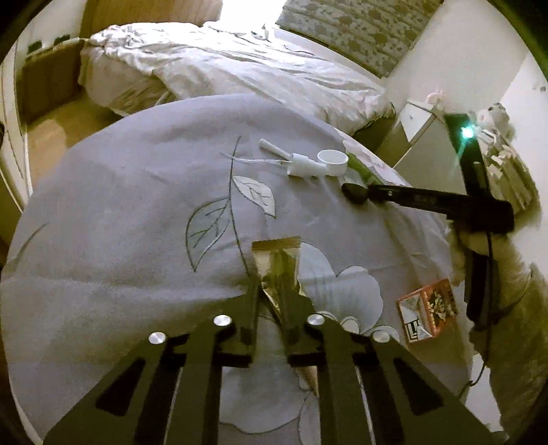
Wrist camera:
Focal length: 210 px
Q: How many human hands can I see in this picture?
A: There is one human hand in view.
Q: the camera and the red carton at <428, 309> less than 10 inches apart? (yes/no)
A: yes
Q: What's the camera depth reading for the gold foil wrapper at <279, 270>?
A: about 4.9 inches
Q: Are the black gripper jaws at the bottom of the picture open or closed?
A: Slightly open
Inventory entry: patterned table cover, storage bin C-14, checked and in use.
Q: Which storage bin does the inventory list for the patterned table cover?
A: The inventory lists it under storage bin C-14.
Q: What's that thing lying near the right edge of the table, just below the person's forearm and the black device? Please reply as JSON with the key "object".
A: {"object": "small red box"}
